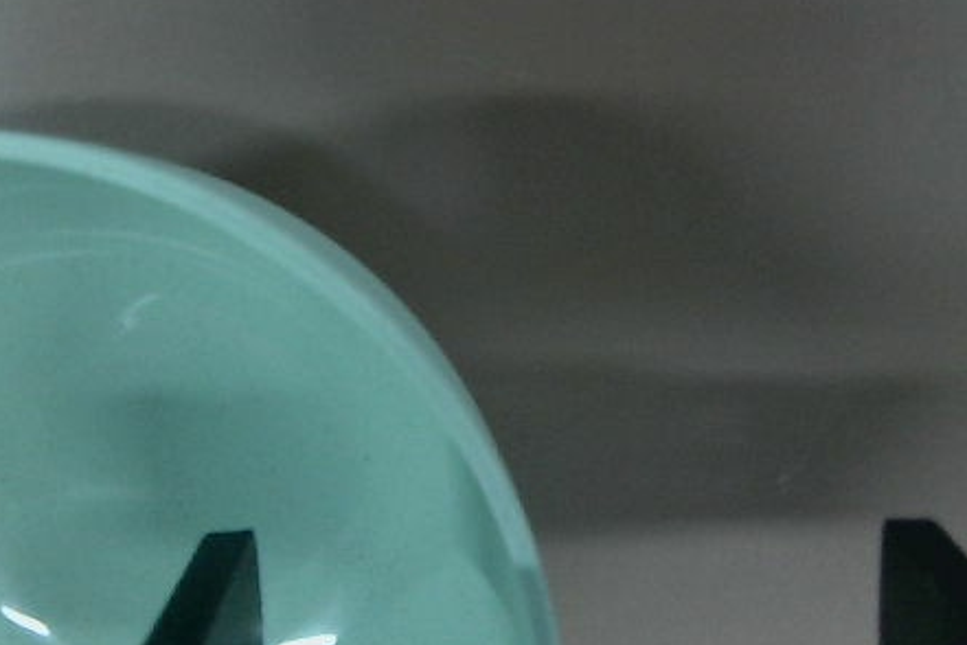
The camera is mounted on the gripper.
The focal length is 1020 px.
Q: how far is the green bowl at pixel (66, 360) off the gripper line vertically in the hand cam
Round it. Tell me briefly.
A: That's 2 cm up, gripper frame.
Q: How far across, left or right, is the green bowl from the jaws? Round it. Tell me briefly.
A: 9 cm left or so.
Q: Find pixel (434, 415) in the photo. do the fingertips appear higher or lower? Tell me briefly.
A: The fingertips are lower in the photo.
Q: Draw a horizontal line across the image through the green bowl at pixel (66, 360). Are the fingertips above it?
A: No.
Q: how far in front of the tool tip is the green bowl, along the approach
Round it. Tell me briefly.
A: Still 3 cm.
